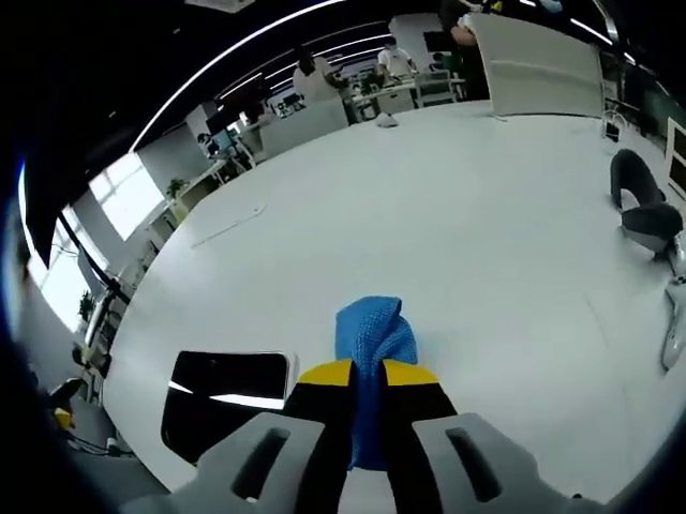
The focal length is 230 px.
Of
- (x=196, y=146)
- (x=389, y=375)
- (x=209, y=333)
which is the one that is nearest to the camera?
(x=389, y=375)

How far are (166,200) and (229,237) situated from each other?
5084 millimetres

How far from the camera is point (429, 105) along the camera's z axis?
215.9cm

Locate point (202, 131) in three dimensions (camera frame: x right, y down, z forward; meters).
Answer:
(-3.785, -3.192, 3.894)

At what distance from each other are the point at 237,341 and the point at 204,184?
441.2 centimetres

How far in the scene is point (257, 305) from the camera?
0.859 feet

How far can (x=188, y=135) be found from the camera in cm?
380.1

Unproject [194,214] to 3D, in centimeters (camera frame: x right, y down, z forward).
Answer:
(-76.2, -21.8, 85.1)

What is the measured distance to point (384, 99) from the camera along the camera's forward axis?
2142 mm

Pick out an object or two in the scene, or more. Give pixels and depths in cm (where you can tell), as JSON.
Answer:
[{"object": "white oval desk", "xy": [450, 214], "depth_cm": 26.1}, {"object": "blue woven cleaning cloth", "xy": [373, 335], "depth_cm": 11.4}, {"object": "dark rectangular mirror", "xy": [225, 399]}]

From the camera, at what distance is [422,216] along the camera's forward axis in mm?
274

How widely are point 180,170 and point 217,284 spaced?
18.513 ft

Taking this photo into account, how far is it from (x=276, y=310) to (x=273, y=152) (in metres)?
1.01

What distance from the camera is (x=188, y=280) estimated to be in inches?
15.30

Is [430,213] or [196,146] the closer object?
[430,213]

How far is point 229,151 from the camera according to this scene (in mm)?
3280

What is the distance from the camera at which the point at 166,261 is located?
22.10 inches

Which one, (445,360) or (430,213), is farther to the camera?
(430,213)
